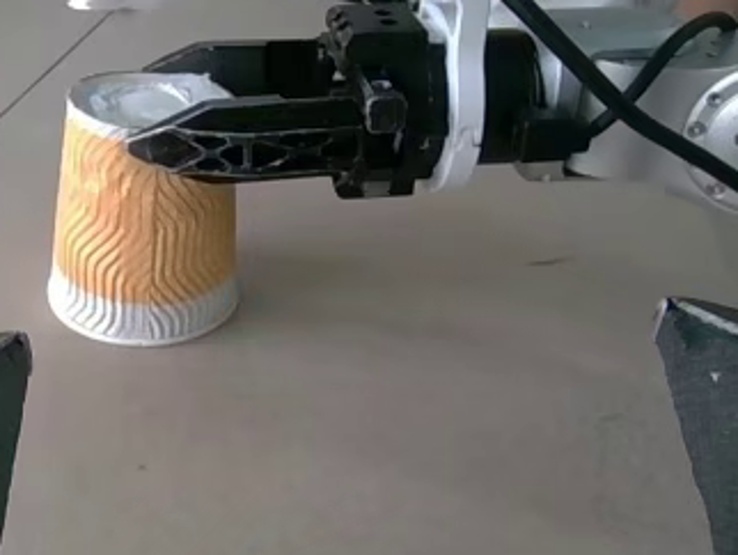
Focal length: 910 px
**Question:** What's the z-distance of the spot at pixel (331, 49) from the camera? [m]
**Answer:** 0.300 meters.

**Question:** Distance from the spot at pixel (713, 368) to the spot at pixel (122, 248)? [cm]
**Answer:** 24.3 centimeters.

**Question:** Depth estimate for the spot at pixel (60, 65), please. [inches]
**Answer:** 19.8 inches.

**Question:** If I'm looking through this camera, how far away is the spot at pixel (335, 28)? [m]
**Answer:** 0.294 meters.

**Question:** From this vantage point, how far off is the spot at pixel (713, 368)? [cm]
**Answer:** 9.1 centimeters.

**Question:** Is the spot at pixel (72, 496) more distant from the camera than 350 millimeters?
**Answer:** No.

